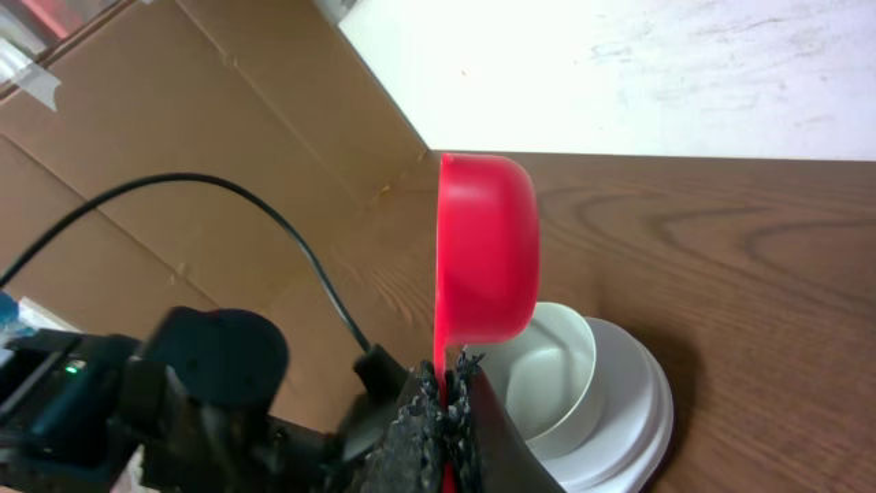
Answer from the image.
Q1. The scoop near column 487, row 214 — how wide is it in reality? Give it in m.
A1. About 0.021 meters.

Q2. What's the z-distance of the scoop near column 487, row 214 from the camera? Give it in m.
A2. About 0.091 meters.

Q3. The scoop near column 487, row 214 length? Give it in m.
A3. About 0.041 meters.

